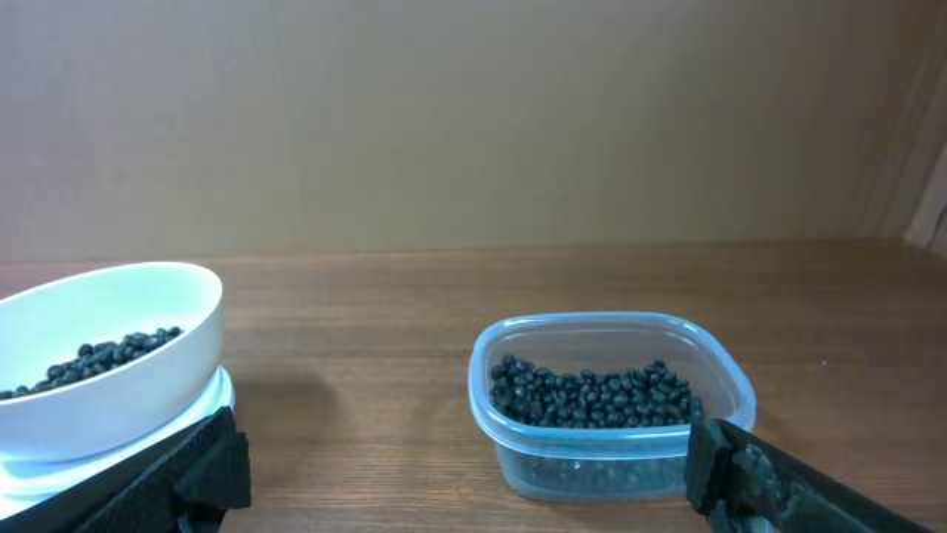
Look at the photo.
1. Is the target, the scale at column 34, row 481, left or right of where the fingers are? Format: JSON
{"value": "left"}
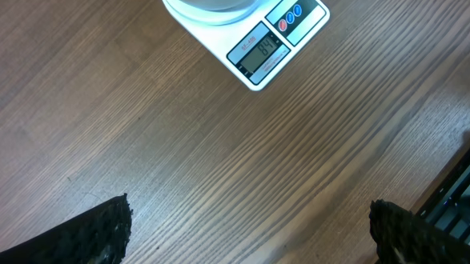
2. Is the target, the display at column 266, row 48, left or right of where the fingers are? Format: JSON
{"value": "right"}
